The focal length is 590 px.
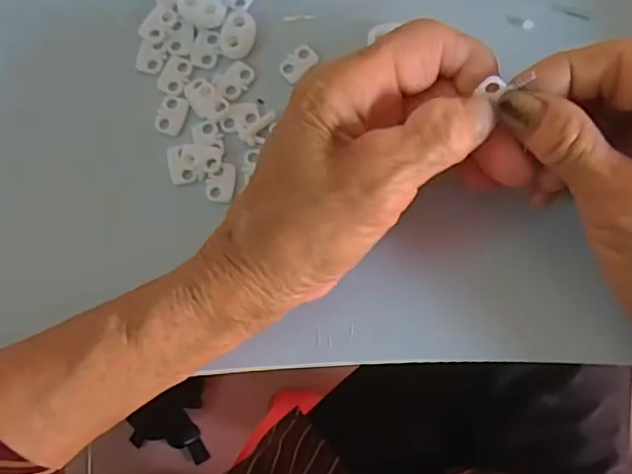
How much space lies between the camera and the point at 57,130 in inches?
15.66

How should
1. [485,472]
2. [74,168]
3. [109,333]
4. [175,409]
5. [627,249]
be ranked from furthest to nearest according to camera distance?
1. [175,409]
2. [74,168]
3. [485,472]
4. [109,333]
5. [627,249]

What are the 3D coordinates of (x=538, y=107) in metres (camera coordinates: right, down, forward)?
(0.078, -0.045, 0.204)

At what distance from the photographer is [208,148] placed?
10.86 inches

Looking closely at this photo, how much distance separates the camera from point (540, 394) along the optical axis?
36.4 centimetres

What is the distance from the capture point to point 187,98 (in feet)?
0.930

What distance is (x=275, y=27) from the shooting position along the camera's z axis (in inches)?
11.36

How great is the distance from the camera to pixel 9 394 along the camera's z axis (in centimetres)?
22.0

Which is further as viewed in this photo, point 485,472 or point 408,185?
point 485,472

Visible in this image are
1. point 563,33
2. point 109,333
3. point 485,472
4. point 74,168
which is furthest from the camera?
point 74,168

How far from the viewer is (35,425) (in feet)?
0.719

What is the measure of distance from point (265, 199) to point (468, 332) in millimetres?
120

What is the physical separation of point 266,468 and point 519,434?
0.582ft

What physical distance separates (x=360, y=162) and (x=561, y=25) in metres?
0.145

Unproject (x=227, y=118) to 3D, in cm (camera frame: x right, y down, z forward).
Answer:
(-3.9, -5.3, 28.0)

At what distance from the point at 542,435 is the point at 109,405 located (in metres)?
0.263

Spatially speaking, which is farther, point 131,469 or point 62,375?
point 131,469

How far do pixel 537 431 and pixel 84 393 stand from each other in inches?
10.64

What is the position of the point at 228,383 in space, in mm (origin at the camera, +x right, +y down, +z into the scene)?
(-140, 240, 955)

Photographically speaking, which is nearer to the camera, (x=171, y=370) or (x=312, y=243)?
(x=312, y=243)

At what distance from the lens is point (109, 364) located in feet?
0.717

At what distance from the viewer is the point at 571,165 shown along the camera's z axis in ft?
0.653

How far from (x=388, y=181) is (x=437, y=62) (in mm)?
54
